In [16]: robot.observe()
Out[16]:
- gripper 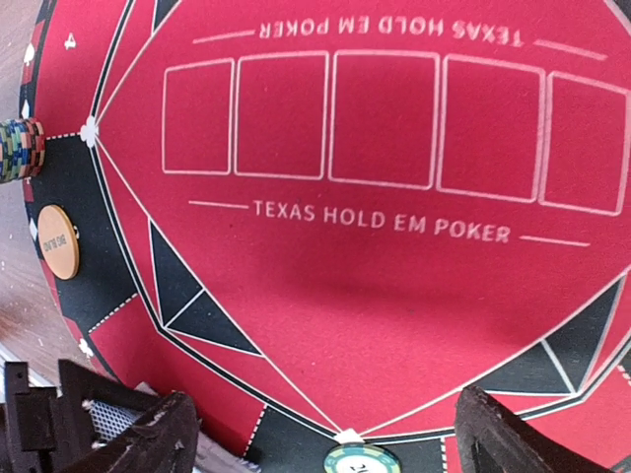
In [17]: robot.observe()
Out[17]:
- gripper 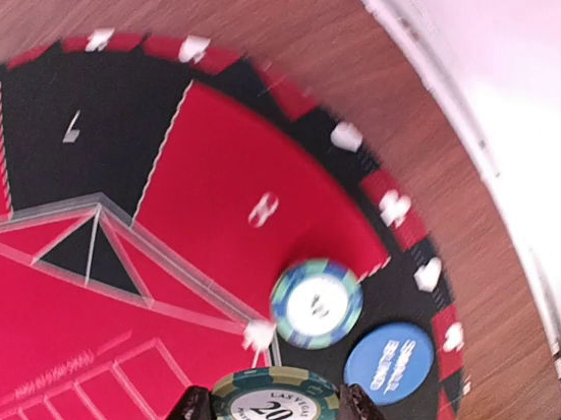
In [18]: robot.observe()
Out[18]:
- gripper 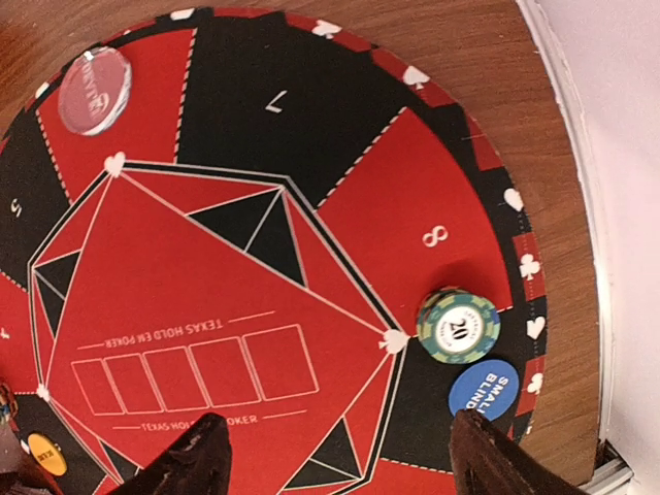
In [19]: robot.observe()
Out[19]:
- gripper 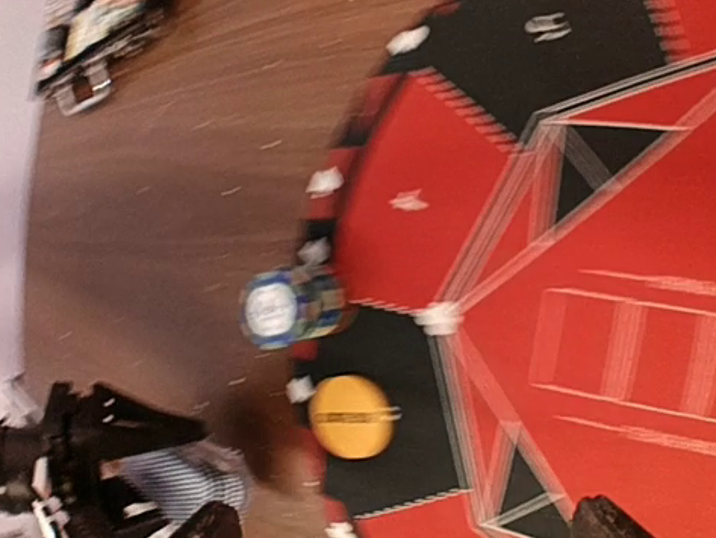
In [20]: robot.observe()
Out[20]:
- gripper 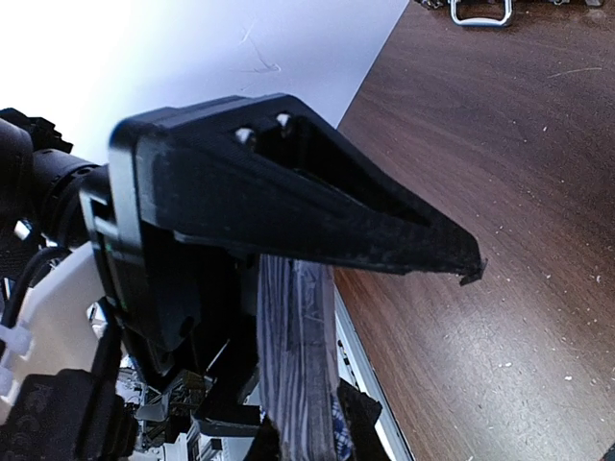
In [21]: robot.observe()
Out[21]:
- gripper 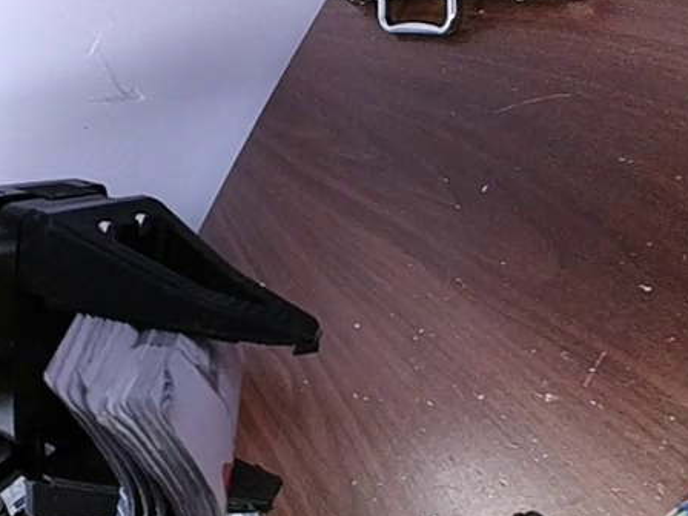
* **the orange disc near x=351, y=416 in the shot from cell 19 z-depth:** 278 mm.
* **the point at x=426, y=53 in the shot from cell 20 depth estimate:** 386 mm.
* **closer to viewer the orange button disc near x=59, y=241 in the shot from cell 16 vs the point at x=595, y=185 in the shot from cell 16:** The point at x=595, y=185 in the shot from cell 16.
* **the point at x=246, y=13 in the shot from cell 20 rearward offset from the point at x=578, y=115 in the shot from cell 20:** 271 mm.
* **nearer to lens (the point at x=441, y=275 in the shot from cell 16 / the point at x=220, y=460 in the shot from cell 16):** The point at x=441, y=275 in the shot from cell 16.
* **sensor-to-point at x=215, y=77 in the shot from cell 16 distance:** 117 mm.
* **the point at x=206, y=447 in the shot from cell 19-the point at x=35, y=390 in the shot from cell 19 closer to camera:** The point at x=206, y=447 in the shot from cell 19.
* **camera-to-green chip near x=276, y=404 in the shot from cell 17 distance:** 87 mm.
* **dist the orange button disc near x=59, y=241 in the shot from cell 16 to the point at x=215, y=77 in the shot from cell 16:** 146 mm.
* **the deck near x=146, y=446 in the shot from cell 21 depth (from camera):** 86 mm.
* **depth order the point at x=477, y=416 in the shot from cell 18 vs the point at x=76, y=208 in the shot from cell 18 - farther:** The point at x=76, y=208 in the shot from cell 18.
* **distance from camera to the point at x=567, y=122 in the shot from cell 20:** 198 mm.
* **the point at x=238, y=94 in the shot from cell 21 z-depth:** 616 mm.
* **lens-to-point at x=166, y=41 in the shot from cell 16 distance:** 118 mm.
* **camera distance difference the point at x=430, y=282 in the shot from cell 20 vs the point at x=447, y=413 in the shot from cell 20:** 65 mm.
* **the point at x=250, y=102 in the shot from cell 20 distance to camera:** 81 mm.
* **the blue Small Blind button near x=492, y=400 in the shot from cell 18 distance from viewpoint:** 196 mm.
